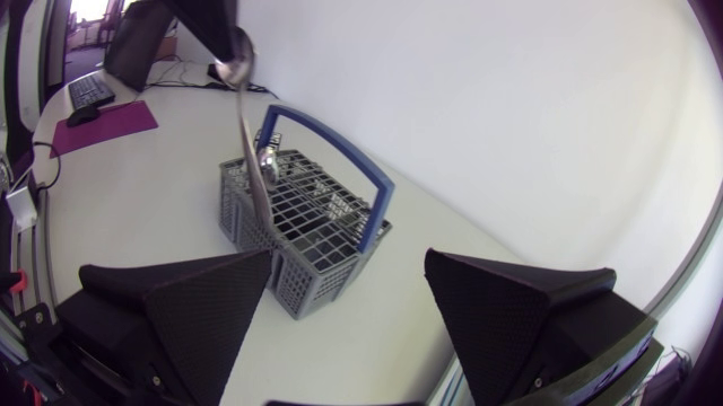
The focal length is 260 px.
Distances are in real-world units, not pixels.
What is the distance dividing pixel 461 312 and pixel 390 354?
0.971 feet

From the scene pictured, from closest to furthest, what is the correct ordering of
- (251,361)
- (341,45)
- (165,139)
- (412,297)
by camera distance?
1. (251,361)
2. (412,297)
3. (165,139)
4. (341,45)

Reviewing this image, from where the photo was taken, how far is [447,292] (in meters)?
0.087

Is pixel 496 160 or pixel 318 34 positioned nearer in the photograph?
pixel 496 160

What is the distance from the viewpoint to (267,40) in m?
0.976

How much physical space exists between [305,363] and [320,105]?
33.28 inches

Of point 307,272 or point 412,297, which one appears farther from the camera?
point 412,297

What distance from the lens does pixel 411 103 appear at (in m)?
0.727

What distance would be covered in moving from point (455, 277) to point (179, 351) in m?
0.090

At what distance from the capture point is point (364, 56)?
762mm

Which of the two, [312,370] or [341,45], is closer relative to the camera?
[312,370]

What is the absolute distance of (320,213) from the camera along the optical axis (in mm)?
318

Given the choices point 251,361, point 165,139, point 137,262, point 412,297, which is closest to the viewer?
point 251,361

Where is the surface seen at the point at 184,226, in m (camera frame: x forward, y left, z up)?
(0.354, 0.272, -0.059)

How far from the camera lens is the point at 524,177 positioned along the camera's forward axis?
598 mm

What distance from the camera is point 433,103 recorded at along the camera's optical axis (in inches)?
27.20

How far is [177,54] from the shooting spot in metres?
1.540

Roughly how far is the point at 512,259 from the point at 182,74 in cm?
150.4

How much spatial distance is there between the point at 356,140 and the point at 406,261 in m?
0.508

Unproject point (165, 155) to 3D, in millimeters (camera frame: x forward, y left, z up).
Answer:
(469, 421, 80)

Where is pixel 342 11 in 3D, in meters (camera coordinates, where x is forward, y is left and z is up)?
(0.748, 0.030, 0.629)

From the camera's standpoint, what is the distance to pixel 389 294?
1.303 feet

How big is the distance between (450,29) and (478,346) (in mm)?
768
